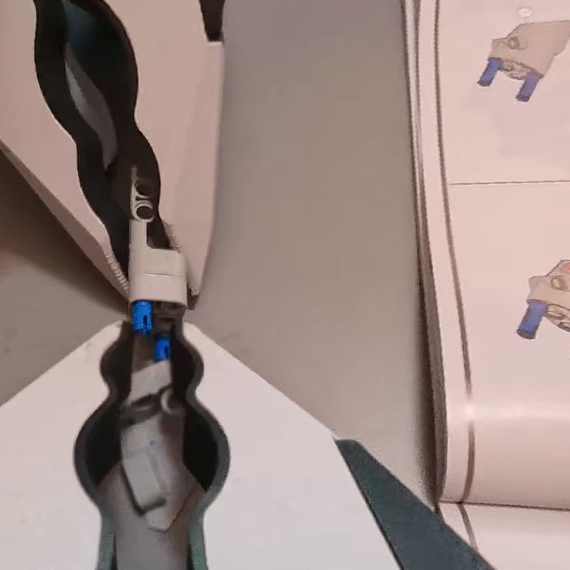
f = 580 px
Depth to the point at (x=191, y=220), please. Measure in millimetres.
162 mm.

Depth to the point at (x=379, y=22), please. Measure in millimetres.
234 mm.

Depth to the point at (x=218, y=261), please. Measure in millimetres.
185 mm.

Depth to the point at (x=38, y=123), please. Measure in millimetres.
153 mm.

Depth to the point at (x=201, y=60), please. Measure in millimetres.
151 mm.

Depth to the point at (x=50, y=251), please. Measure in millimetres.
188 mm.

